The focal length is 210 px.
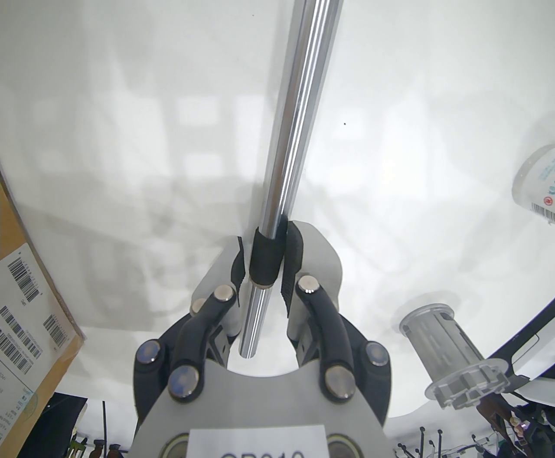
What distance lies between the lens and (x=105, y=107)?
9.2 centimetres

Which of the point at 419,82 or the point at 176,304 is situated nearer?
the point at 419,82

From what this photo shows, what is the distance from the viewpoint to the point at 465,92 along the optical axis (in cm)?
8.8

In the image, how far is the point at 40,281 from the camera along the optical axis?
14.2 centimetres

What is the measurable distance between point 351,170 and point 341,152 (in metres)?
0.01

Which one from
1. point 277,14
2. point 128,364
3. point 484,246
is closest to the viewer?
point 277,14

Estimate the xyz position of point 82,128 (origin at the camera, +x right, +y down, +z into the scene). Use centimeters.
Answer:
(-9.2, -4.9, 9.6)

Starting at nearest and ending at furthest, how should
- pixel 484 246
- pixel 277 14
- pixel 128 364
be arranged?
pixel 277 14, pixel 484 246, pixel 128 364

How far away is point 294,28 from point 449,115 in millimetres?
83

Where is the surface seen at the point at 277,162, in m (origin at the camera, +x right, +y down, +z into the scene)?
(0.003, -0.031, 0.099)

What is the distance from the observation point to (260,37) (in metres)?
0.08

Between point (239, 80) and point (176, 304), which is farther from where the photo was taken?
point (176, 304)

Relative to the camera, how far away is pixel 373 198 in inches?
4.64

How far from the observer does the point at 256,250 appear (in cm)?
12.1

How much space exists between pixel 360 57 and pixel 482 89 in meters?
0.06

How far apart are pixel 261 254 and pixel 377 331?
0.473 feet

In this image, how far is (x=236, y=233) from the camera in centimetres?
13.1

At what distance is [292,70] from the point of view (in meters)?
0.08

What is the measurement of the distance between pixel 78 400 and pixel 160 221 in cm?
79.1

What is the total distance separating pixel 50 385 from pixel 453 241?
0.31 metres

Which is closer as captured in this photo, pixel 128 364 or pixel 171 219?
pixel 171 219

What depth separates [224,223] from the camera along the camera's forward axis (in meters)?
0.13

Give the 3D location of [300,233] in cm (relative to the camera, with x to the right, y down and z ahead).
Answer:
(1.4, 0.3, 10.3)
